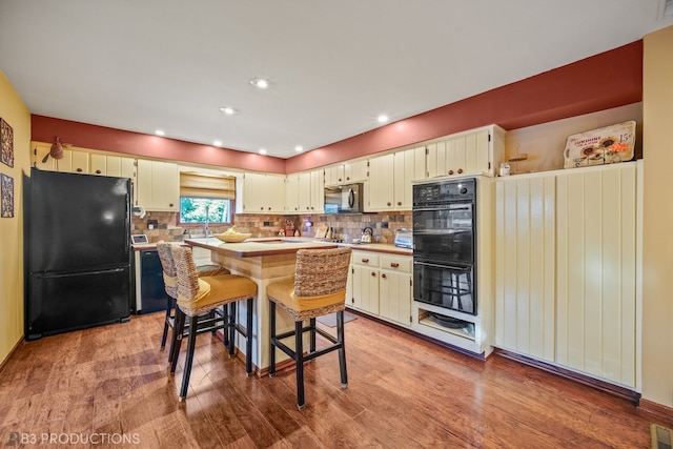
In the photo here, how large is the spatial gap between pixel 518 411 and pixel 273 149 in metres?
4.64

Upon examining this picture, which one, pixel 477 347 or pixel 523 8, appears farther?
pixel 477 347

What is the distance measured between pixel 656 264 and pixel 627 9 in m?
1.61

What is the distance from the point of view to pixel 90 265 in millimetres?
3207

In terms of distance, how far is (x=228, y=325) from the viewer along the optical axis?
2.44 metres

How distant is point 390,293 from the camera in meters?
3.27

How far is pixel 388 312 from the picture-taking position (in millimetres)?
3299

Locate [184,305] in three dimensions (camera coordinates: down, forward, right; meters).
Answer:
(0.58, 2.01, -1.09)

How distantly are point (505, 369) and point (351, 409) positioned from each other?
1.45 metres

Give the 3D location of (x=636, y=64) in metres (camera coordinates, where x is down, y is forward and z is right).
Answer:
(-1.15, 2.01, 2.16)

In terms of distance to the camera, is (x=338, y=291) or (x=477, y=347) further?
(x=477, y=347)

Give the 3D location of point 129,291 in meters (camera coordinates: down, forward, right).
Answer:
(0.86, 3.59, -2.65)

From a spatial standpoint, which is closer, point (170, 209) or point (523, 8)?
point (523, 8)

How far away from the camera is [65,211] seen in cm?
307

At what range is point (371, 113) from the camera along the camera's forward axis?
3293 mm

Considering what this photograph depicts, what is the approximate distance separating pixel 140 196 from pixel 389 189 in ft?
11.5

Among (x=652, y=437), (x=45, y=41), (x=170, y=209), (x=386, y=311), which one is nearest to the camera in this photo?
(x=652, y=437)

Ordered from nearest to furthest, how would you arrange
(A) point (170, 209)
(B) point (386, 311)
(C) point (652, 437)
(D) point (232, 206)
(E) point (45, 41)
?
(C) point (652, 437) → (E) point (45, 41) → (B) point (386, 311) → (A) point (170, 209) → (D) point (232, 206)

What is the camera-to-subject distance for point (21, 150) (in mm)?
2902

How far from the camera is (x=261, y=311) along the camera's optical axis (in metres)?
2.23

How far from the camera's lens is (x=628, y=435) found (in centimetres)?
166

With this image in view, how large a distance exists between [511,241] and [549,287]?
0.47 metres

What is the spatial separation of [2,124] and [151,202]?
70.8 inches
